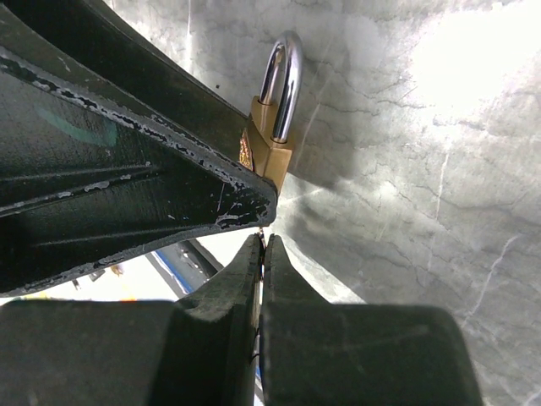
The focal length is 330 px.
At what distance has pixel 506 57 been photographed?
0.213 ft

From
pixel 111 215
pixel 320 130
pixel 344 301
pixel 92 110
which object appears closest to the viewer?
pixel 92 110

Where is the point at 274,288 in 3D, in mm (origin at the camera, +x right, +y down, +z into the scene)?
(-1, 23, 87)

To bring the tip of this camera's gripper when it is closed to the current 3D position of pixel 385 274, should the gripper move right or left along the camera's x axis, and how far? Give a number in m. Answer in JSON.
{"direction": "right", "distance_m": 0.044}

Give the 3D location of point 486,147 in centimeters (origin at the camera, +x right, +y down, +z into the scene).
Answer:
(4.7, -1.2, 7.5)

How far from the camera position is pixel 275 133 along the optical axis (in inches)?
3.77

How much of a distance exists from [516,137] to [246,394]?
3.27 inches

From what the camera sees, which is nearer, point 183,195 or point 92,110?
point 92,110

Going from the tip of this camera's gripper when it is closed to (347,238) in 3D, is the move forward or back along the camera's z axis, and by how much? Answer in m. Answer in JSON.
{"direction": "back", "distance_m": 0.024}

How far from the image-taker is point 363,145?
10.0 centimetres

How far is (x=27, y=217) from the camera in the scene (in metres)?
0.085

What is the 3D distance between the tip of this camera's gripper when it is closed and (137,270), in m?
0.503

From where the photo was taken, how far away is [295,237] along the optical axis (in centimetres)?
15.1

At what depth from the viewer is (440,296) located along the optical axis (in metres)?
0.103

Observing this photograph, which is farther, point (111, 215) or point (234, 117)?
point (234, 117)

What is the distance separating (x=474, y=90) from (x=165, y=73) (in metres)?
0.090

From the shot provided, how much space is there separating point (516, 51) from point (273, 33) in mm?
70

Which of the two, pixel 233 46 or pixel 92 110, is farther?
pixel 233 46

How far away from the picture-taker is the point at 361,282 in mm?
129

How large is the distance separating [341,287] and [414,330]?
4.42 inches

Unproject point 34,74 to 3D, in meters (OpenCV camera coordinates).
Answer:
(-0.045, -0.023, 0.061)

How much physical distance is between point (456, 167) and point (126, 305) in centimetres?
7.9

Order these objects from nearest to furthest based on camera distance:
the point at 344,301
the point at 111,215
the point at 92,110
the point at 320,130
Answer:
the point at 92,110 → the point at 111,215 → the point at 320,130 → the point at 344,301

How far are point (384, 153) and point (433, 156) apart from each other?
0.014m

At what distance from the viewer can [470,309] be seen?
0.096 m

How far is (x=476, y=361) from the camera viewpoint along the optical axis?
10.3cm

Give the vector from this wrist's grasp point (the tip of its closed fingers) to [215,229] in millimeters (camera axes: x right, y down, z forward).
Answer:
(-13, -10, -50)
